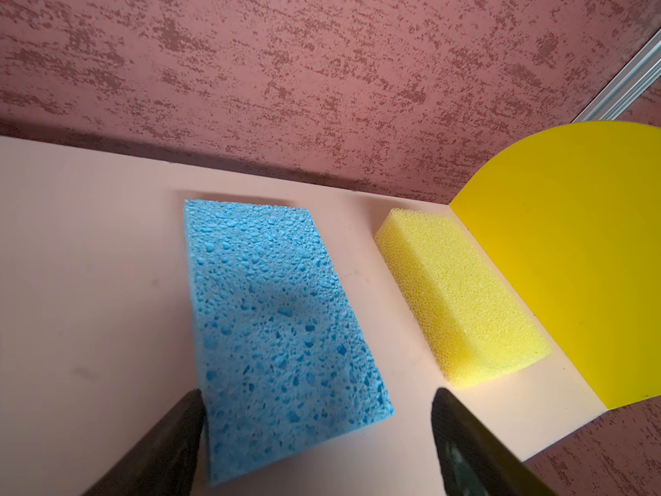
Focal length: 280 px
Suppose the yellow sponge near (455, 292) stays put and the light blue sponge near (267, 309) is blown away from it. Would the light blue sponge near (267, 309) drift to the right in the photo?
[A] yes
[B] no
[B] no

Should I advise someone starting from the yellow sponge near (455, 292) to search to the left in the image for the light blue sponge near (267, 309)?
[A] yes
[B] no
[A] yes

